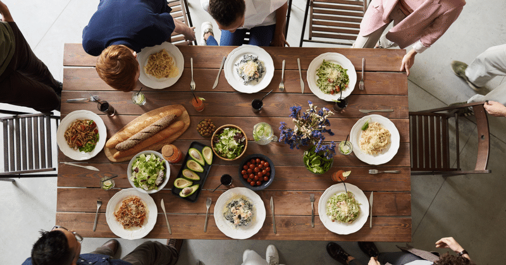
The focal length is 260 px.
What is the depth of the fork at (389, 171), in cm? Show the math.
Opposite edges: (368, 171), (400, 171)
Actual size ≈ 24.4 cm
Size in pixels = 400 - 368 = 32 px
Distance = focal length × actual size / size in pixels = 260 × 24.4 / 32 = 198.2 cm
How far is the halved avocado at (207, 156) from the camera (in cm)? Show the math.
Opposite edges: (205, 146), (210, 164)
Actual size ≈ 14.6 cm
Size in pixels = √((210 - 205)² + (164 - 146)²) = 19 px
Distance = focal length × actual size / size in pixels = 260 × 14.6 / 19 = 199.8 cm
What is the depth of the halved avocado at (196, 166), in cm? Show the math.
Opposite edges: (186, 161), (203, 171)
Actual size ≈ 14.4 cm
Size in pixels = √((203 - 186)² + (171 - 161)²) = 20 px
Distance = focal length × actual size / size in pixels = 260 × 14.4 / 20 = 187.2 cm
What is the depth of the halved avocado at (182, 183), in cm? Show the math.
Opposite edges: (174, 180), (192, 184)
Actual size ≈ 13.7 cm
Size in pixels = √((192 - 174)² + (184 - 180)²) = 18 px
Distance = focal length × actual size / size in pixels = 260 × 13.7 / 18 = 197.9 cm
